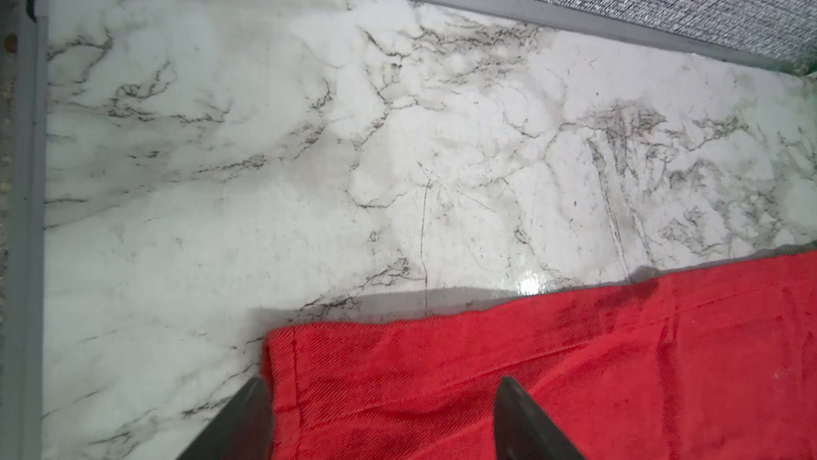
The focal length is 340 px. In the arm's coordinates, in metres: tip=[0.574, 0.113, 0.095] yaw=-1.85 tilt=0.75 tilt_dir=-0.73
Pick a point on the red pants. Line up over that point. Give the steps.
Red pants: at (560, 391)
Spot straight below the gripper: (317, 340)
Gap right in the image ≈ 0.164 m
Gap up in the image ≈ -0.042 m
Image right, in the arm's axes = (cos(yaw), sin(yaw)) = (cos(-1.85), sin(-1.85)) = (-0.276, -0.961)
Image up, in the arm's axes = (-sin(yaw), cos(yaw)) = (0.961, -0.276)
Move = gap right * image right + gap up * image up = 0.164 * (-0.276, -0.961) + (-0.042) * (0.961, -0.276) = (-0.086, -0.146) m
Goal = tip + move = (0.574, 0.113) + (-0.086, -0.146) = (0.488, -0.033) m
Length of the move = sqrt((-0.086)^2 + (-0.146)^2) = 0.169 m
Lined up already (within 0.02 m)? 0.169 >= 0.02, so no
